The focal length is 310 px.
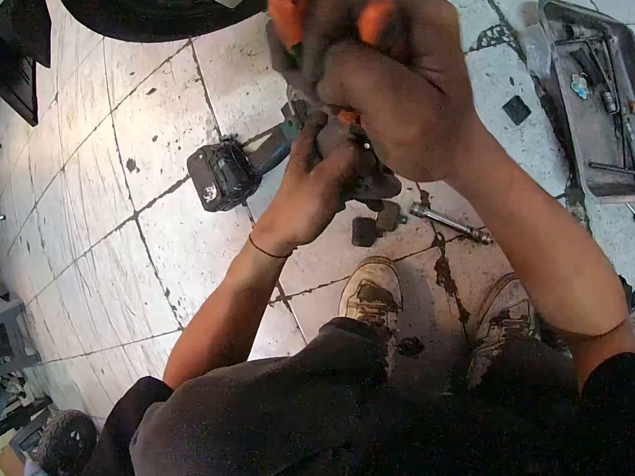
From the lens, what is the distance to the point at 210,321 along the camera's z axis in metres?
0.282

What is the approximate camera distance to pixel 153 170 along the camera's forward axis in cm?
61.4

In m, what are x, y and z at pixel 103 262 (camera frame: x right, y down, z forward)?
(-0.600, 0.067, 0.706)

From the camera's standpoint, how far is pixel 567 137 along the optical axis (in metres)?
0.400

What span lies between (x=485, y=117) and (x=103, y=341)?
1.170 m

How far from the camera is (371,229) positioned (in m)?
0.518

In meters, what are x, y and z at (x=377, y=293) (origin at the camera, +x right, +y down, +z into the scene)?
(0.095, 0.089, 0.478)

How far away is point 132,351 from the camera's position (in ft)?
2.416

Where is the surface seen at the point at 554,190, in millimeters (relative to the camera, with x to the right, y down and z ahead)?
(426, -87, 427)

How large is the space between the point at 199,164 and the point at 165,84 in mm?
276

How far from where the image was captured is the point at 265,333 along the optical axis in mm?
604

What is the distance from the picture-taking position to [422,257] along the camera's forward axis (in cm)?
50.8

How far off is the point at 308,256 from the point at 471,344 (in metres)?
0.348

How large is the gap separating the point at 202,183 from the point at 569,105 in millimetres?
638

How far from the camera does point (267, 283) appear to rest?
0.949 ft

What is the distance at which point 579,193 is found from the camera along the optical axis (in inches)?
16.05
